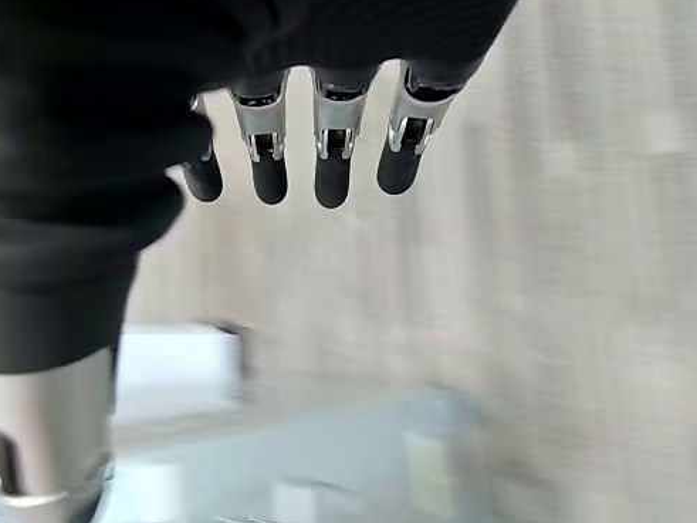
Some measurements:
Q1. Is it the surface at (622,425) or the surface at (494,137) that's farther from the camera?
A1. surface at (494,137)

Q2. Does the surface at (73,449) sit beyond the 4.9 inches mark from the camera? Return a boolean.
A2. false

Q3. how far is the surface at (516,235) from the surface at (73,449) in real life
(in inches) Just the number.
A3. 25.3

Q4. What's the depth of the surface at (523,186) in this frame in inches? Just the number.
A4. 25.6

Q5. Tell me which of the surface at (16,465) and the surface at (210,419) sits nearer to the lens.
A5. surface at (16,465)

